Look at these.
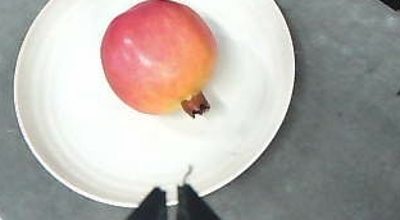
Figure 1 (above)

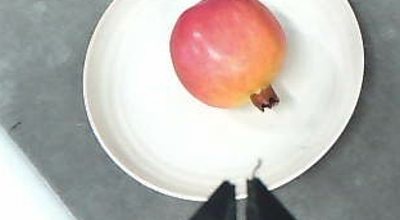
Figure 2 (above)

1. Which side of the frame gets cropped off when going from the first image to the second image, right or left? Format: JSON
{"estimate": "right"}
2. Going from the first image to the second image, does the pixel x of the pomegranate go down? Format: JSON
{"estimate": "no"}
